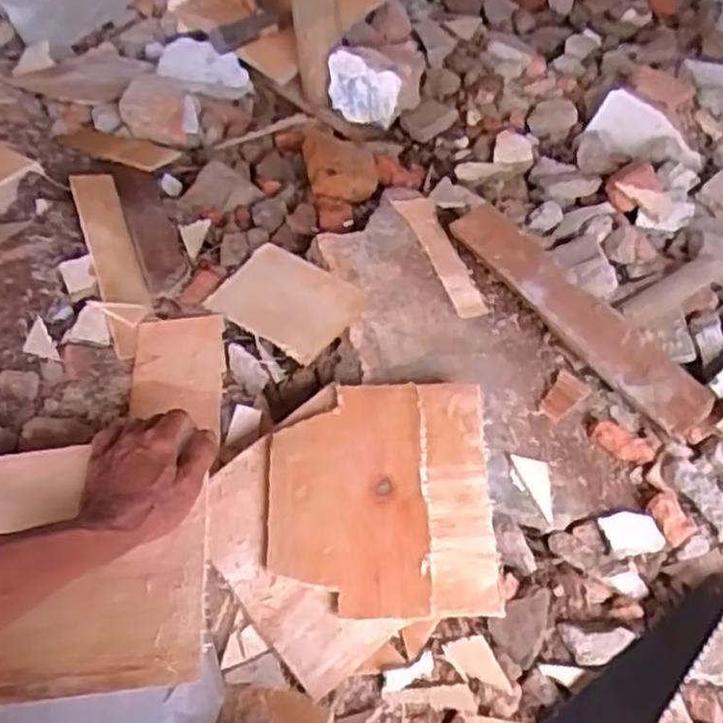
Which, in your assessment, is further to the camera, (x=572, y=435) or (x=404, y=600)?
(x=572, y=435)

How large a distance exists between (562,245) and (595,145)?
219mm

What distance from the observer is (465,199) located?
39.20 inches

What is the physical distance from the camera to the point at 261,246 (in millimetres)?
938

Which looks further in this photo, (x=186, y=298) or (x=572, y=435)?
(x=186, y=298)

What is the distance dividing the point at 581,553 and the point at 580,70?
2.523ft

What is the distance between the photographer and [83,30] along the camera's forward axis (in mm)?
1272

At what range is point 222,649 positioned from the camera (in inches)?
25.94

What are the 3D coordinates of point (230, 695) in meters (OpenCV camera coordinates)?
(-0.109, 0.276, 0.631)

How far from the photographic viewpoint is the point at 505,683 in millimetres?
650

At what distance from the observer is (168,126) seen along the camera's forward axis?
1.085 metres

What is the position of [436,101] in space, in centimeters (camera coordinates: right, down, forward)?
(11.2, -39.6, 118.2)

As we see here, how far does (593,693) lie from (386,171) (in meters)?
0.692

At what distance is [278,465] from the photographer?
2.291 ft

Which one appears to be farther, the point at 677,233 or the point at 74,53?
the point at 74,53

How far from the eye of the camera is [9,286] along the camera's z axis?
874mm

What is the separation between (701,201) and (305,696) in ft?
2.383

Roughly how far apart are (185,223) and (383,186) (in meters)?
0.268

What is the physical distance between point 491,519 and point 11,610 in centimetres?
39.8

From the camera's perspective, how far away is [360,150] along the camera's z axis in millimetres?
1087

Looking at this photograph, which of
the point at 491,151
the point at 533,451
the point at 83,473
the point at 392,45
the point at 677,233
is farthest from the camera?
the point at 392,45

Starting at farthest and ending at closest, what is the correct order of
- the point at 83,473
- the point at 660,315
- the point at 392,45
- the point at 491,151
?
the point at 392,45, the point at 491,151, the point at 660,315, the point at 83,473

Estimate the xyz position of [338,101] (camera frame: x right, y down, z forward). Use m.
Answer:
(-0.036, -0.398, 1.178)
